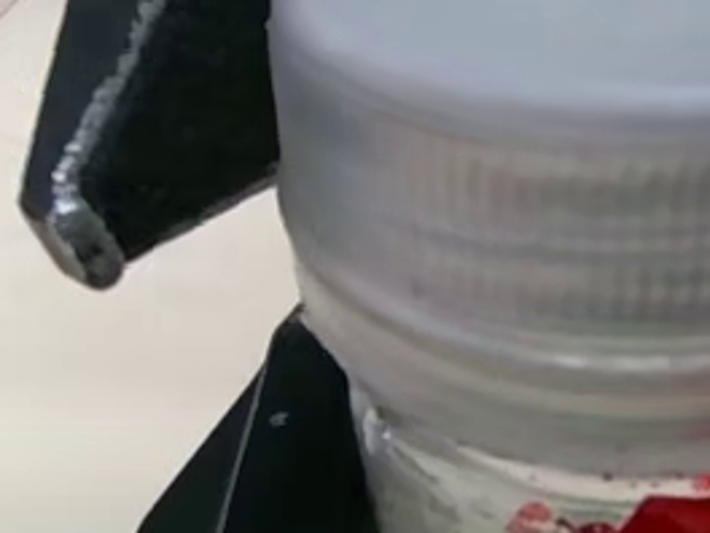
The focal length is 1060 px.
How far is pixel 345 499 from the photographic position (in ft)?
0.212

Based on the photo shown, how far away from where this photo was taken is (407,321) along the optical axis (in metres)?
0.055

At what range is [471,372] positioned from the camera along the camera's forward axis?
5.4cm

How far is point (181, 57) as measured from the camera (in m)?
0.062

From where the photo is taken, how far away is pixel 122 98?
6.1cm

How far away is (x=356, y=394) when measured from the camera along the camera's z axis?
0.063m

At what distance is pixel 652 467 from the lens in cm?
5.4

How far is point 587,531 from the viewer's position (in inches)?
2.21

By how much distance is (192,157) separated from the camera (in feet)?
0.215
